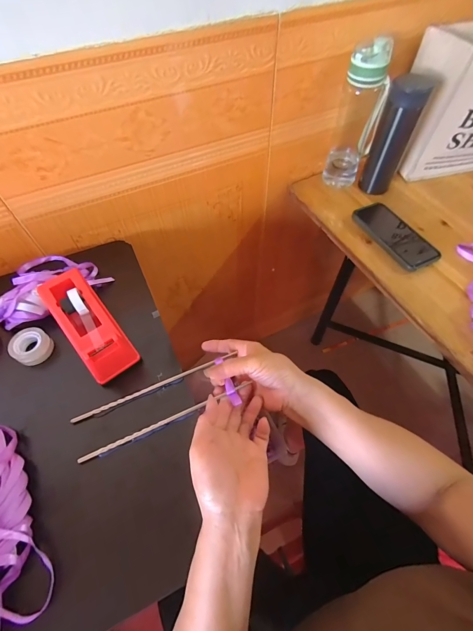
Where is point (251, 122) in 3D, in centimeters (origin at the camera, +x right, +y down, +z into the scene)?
(2.7, -33.9, 52.8)

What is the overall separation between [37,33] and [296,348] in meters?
1.30

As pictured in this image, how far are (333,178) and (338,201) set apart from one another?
0.07 meters

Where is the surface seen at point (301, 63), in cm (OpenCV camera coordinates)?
(10.7, -41.1, 49.2)

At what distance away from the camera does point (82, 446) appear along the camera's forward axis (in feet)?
1.18

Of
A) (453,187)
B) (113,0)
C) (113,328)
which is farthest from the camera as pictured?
(113,0)

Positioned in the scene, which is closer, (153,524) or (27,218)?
(153,524)

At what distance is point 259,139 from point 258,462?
21.23 inches

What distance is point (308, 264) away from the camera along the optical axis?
992 mm

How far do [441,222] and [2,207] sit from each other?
76.7 centimetres

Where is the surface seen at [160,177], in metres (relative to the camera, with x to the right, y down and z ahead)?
(-0.132, -0.240, 0.524)

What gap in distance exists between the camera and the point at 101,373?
370mm

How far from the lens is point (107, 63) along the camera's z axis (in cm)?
38.0

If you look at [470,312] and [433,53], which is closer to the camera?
[470,312]

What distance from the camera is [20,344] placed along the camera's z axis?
412 millimetres

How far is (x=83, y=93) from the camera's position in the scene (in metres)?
0.39

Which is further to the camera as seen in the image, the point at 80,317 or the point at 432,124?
the point at 432,124

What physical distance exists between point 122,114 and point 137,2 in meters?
0.71

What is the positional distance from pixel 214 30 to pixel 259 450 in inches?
21.52

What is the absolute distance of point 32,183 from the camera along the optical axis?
0.44m

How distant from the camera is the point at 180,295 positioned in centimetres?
79.7

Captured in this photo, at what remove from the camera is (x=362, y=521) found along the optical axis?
570 mm

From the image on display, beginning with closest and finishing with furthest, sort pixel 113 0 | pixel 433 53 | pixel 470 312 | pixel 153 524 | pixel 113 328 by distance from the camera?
pixel 153 524, pixel 113 328, pixel 470 312, pixel 433 53, pixel 113 0
